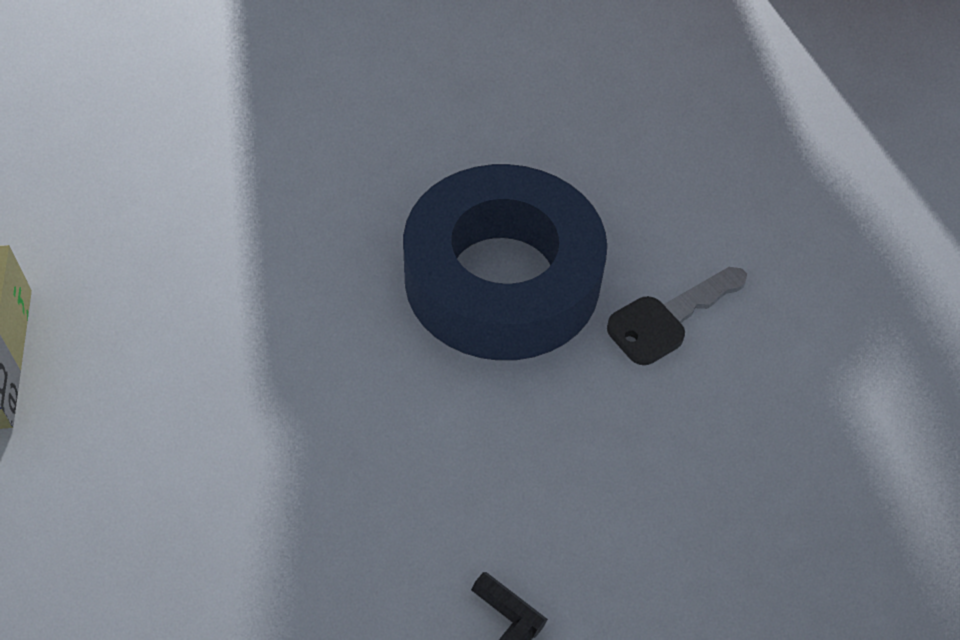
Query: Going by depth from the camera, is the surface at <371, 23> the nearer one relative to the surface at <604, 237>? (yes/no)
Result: No
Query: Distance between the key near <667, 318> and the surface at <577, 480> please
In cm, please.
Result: 6 cm
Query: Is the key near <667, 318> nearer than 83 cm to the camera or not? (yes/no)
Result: Yes
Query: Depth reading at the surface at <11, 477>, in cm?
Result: 31 cm
